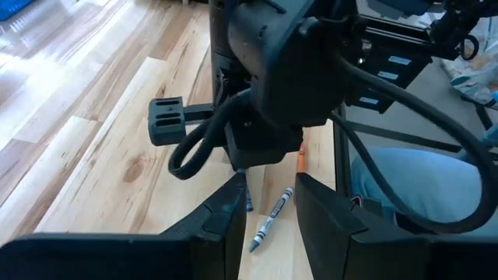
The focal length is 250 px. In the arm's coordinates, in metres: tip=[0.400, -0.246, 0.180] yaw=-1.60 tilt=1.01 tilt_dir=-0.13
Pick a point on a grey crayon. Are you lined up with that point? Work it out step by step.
Grey crayon: at (261, 233)
Spot straight below the gripper: (232, 271)
Error right in the image ≈ 0.029 m
Error up in the image ≈ 0.037 m
Image right, in the arm's axes = (cos(yaw), sin(yaw)) = (cos(-1.60), sin(-1.60)) = (-0.029, -1.000)
Image up, in the arm's axes = (-sin(yaw), cos(yaw)) = (1.000, -0.029)
Move = error right × image right + error up × image up = 0.029 × (-0.029, -1.000) + 0.037 × (1.000, -0.029) = (0.036, -0.030) m
New position = tip + move = (0.400, -0.246) + (0.036, -0.030) = (0.436, -0.276) m
Length of the move = √(0.036² + (-0.030)²) = 0.047 m
Lined up (within 0.02 m)? 0.047 ≥ 0.02, so no
